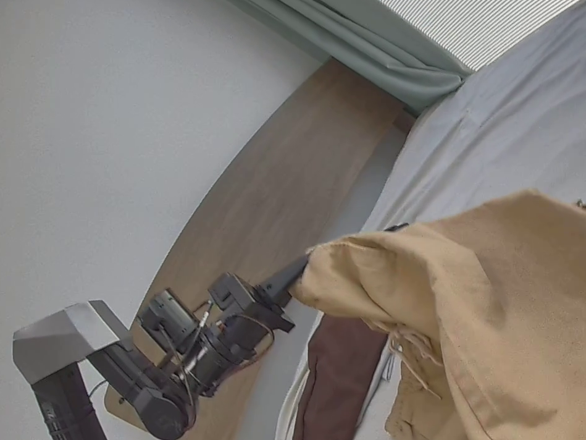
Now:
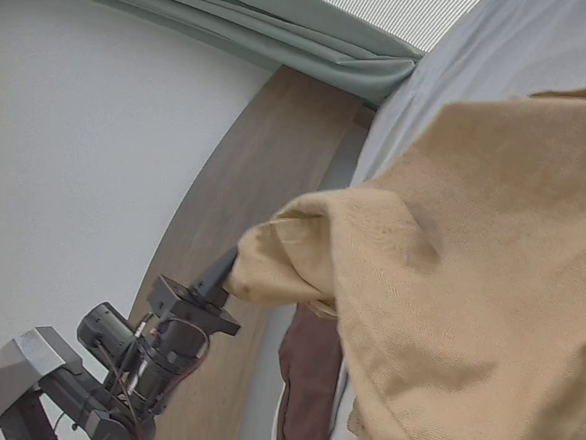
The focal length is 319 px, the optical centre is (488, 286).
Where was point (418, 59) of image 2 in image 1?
[465, 76]
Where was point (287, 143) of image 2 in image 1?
[327, 137]
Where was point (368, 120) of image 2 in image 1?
[407, 125]
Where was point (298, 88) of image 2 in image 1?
[344, 83]
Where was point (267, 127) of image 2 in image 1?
[310, 118]
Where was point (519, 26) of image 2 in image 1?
[578, 88]
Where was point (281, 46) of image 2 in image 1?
[334, 40]
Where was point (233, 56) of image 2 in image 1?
[284, 40]
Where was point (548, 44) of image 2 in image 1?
out of view
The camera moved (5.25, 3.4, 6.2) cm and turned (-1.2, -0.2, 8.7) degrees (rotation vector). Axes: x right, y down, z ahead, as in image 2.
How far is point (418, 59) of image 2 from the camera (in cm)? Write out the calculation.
Same point in image 1: (465, 76)
Lens distortion: too large to triangulate
Estimated depth ≈ 106.1 cm
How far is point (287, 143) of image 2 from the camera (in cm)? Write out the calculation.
Same point in image 1: (327, 137)
Lens distortion: too large to triangulate
Estimated depth ≈ 97.9 cm
